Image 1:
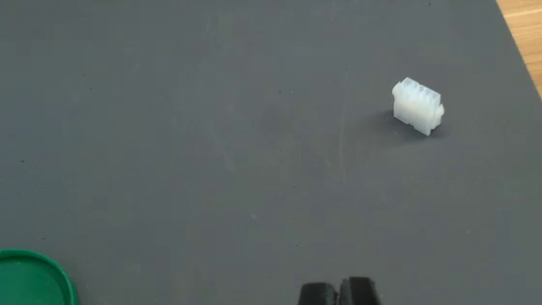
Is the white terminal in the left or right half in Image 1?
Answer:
Right
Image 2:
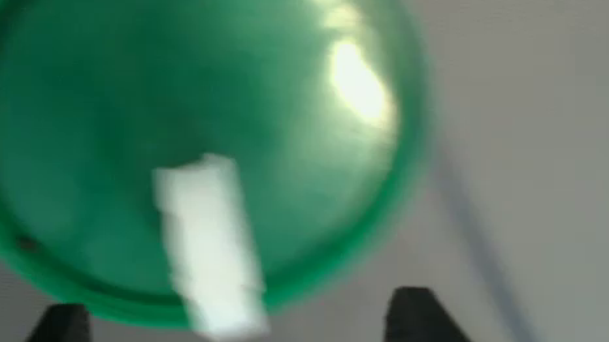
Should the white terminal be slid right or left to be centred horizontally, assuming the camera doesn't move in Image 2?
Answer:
Right
